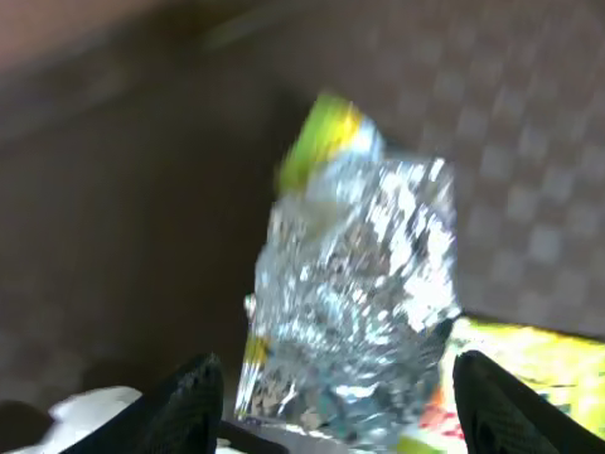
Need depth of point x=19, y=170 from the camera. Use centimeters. About 15.7 cm.
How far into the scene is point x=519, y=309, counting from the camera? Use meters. About 0.143 m.
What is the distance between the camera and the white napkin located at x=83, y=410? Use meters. About 0.140 m.
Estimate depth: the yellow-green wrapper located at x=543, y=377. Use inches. About 5.5 in.
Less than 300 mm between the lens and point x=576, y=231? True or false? True.
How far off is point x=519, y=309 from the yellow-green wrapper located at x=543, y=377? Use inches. About 1.0 in.
